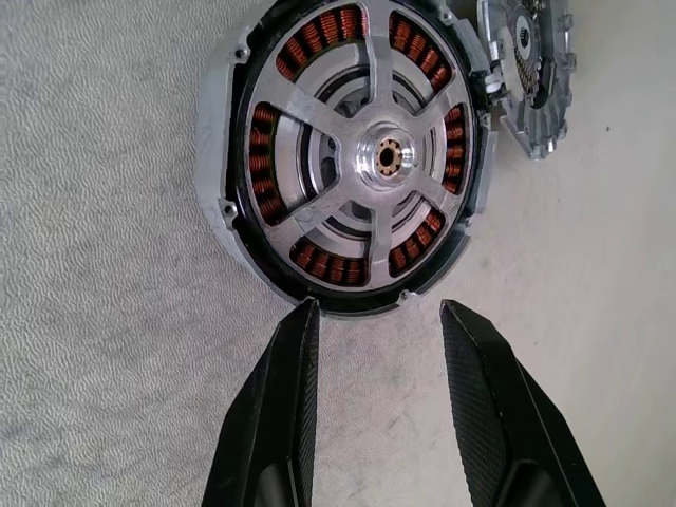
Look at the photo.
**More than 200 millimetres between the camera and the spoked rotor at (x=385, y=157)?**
No

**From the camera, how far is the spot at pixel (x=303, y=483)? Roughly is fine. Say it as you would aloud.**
Sixty-five millimetres

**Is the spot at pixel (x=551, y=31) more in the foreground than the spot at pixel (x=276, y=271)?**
No

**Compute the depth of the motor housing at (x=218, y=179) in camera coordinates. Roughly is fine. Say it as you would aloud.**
Ninety-five millimetres

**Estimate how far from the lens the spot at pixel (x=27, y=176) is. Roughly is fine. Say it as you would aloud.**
Ninety-six millimetres

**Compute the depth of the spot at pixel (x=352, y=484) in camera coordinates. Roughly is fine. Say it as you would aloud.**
One hundred seventy-nine millimetres

